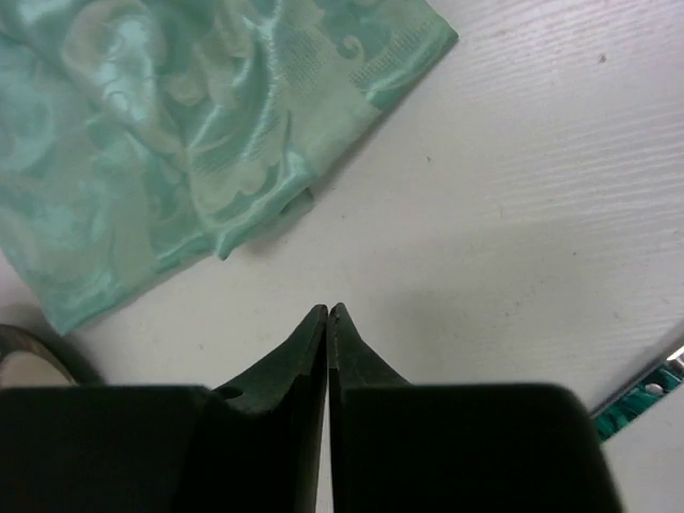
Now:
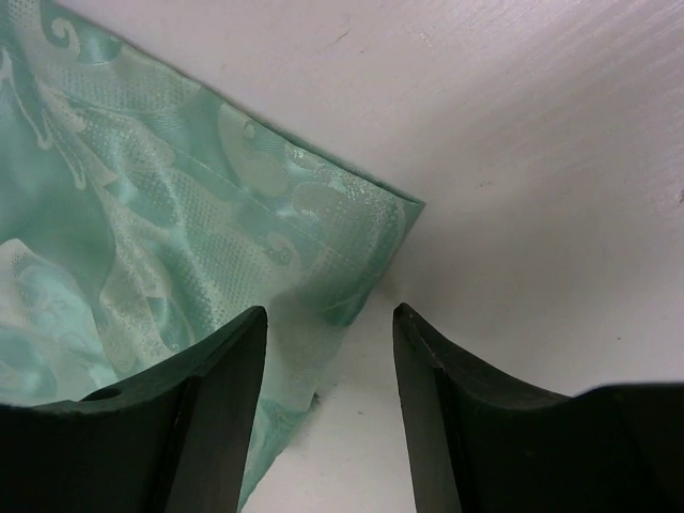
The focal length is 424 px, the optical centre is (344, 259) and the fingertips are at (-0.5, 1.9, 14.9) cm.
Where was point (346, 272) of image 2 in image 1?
[395, 68]
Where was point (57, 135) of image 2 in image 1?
out of view
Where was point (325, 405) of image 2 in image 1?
[317, 207]
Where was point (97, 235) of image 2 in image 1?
[203, 7]
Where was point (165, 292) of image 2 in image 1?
[248, 57]
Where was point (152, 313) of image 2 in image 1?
[233, 67]
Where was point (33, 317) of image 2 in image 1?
[98, 65]
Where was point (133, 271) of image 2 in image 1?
[224, 38]
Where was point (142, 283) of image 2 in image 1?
[230, 47]
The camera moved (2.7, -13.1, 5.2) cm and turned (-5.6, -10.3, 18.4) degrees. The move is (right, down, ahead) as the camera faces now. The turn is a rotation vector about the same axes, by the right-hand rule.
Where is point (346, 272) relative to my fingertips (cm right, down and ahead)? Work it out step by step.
Same point in image 1: (395, 68)
Lens distortion: small
Without the rotation = (395, 68) rotated by (5.6, 10.3, -18.4) degrees = (402, -9)
Parallax in y = -9 − 272 = -281 px
Pixels from centre = -9 − 259 = -268 px
Depth = (focal length × move down − pixels from centre × move ahead) ÷ parallax = (424 × (-13.1) − (-268) × 5.2) ÷ (-281) = (-5554.4 − (-1393.6)) ÷ (-281) = -4160.8 ÷ (-281) = 14.8 cm
Right of the camera = (x − centre x) × depth ÷ focal length = (346 − 344) × 14.8 ÷ 424 = 0.1 cm
Down from the camera = (y − centre y) × depth ÷ focal length = (272 − 259) × 14.8 ÷ 424 = 0.5 cm
From the fingertips = (right, down, depth) − fingertips = (0.1, 0.5, 14.8) − (-0.5, 1.9, 14.9) = (0.6, -1.4, -0.1) cm
Between the fingers? maybe
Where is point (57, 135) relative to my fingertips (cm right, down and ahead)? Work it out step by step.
Same point in image 1: out of view, so can't triangulate
Depth ≈ 17.7 cm
Right of the camera ≈ -12.2 cm
Down from the camera ≈ -5.3 cm
From the fingertips = (right, down, depth) − fingertips = (-12.2, -5.3, 17.7) − (-0.5, 1.9, 14.9) = (-11.7, -7.2, 2.8) cm
Between the fingers? no
